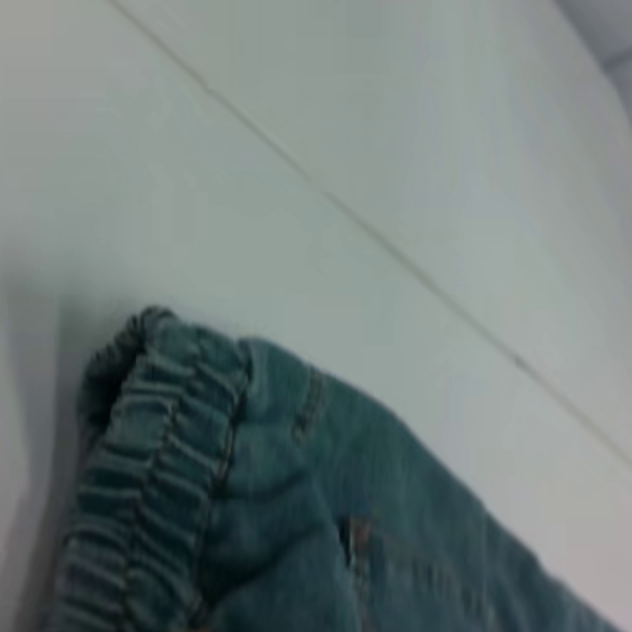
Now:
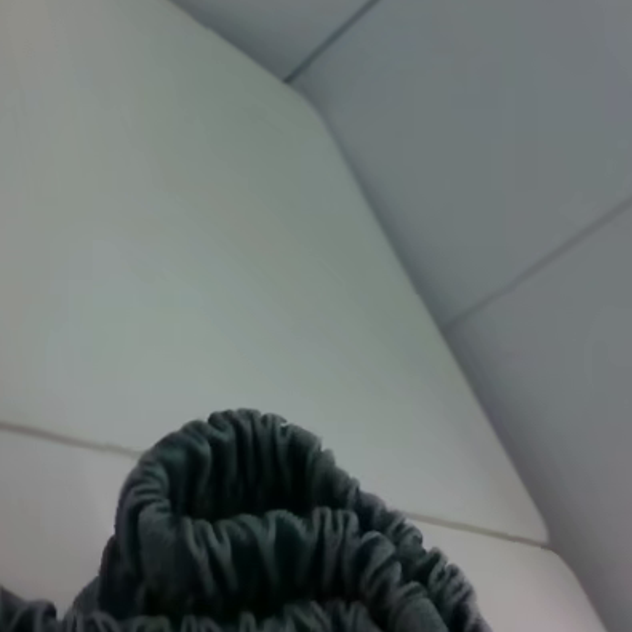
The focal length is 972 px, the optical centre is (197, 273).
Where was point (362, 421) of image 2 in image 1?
out of view
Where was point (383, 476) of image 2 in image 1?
out of view
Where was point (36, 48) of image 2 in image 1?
out of view
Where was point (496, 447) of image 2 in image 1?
out of view
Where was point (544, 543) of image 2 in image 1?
out of view
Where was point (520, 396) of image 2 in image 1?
out of view
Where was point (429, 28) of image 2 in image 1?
out of view
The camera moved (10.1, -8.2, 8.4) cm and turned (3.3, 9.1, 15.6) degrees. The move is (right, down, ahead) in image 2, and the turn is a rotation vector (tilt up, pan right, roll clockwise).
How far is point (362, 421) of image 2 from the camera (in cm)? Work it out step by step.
Match in image 1: out of view, so can't triangulate
Depth by eye ≈ 68.7 cm
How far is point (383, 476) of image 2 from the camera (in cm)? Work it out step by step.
Match in image 1: out of view, so can't triangulate
Depth by eye ≈ 65.7 cm
